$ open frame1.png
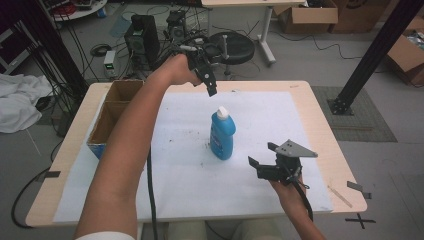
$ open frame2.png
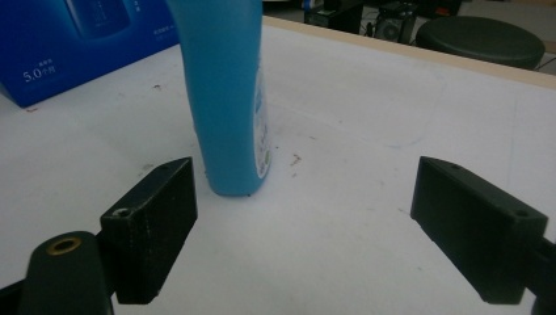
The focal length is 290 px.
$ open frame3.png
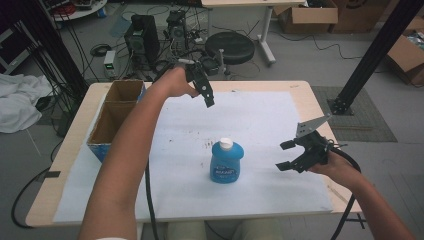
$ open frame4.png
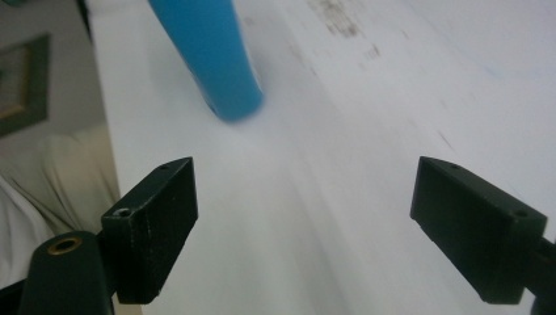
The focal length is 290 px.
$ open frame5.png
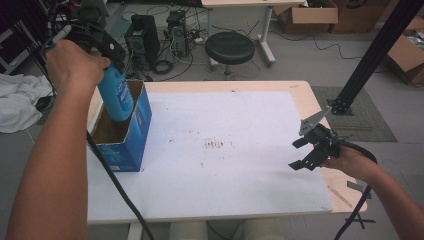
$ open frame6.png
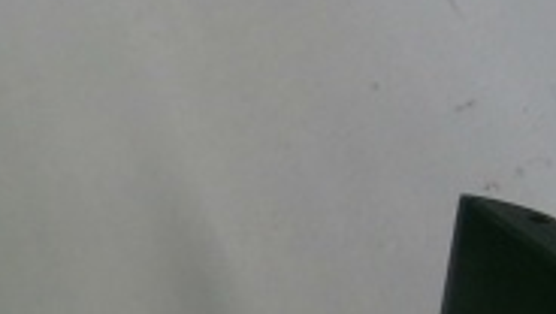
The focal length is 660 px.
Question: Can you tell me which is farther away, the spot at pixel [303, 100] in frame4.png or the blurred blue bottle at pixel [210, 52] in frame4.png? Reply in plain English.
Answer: The spot at pixel [303, 100] in frame4.png lies farther out.

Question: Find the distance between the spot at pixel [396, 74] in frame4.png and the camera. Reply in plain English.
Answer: 23.3 centimetres, roughly.

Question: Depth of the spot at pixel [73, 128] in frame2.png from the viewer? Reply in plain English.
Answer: That's 29.2 centimetres.

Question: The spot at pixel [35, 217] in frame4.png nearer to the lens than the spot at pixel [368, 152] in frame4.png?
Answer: nope

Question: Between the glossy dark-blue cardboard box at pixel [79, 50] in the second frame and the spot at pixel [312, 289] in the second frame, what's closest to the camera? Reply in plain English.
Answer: The spot at pixel [312, 289] in the second frame is the nearer one.

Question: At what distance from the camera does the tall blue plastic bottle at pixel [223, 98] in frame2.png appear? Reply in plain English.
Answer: Roughly 16.7 centimetres from the viewpoint.

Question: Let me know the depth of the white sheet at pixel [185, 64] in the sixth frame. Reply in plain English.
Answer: Close to 21.9 centimetres.

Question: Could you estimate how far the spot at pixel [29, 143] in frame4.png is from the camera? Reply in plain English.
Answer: Depth: 113.6 centimetres.

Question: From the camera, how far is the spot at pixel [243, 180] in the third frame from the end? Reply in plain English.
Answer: Looks like 21.4 centimetres.

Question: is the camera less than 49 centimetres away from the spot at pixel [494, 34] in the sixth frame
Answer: yep

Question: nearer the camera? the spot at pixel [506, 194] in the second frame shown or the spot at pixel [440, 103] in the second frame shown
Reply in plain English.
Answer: Should be the spot at pixel [506, 194] in the second frame shown.

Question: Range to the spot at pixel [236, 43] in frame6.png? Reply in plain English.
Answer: 22.3 centimetres.

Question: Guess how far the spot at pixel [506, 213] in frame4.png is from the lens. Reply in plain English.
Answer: Its depth is about 6.5 centimetres.

